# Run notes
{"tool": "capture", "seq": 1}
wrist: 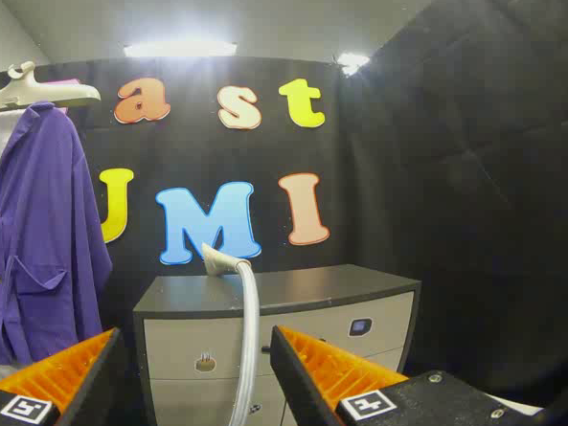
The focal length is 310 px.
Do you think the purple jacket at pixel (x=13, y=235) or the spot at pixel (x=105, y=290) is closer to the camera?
the purple jacket at pixel (x=13, y=235)
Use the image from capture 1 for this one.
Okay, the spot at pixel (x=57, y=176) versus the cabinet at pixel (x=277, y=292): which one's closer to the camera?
the spot at pixel (x=57, y=176)
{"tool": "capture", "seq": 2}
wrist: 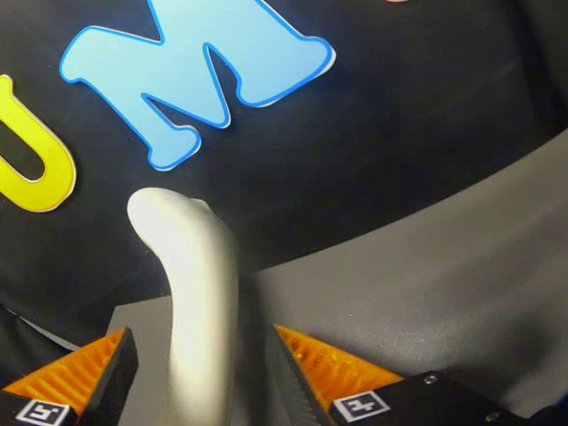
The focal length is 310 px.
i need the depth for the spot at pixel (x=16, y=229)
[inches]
22.0 inches
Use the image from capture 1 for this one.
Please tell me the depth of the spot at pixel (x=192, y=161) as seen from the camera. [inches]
43.1 inches
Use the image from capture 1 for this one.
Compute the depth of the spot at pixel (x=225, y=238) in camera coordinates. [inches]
42.0 inches
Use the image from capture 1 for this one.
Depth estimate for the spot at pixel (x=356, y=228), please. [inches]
46.1 inches
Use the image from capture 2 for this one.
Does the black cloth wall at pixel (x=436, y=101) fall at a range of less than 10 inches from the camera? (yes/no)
no
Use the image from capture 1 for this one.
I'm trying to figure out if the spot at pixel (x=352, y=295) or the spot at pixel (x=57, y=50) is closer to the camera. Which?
the spot at pixel (x=352, y=295)
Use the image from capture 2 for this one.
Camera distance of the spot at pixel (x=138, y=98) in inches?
16.0 inches
